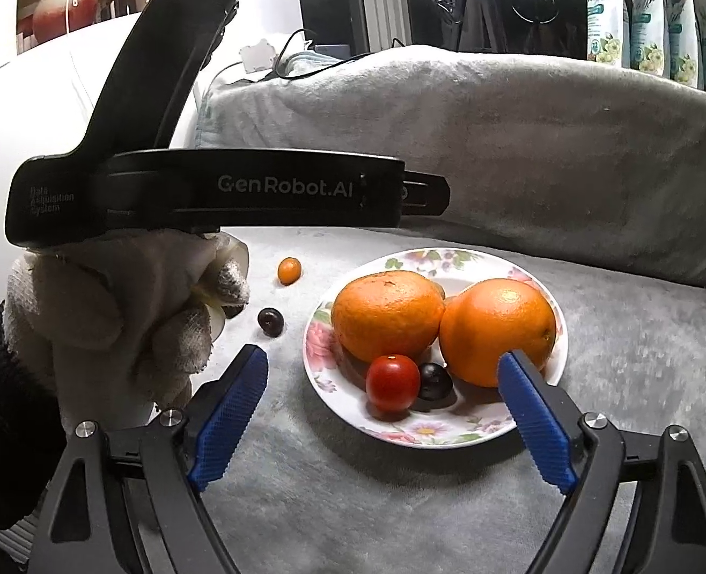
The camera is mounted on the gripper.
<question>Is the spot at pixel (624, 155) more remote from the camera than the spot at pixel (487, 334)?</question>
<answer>yes</answer>
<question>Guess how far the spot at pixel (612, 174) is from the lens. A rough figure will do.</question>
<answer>~212 mm</answer>
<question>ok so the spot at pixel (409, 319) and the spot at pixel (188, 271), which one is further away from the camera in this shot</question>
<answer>the spot at pixel (409, 319)</answer>
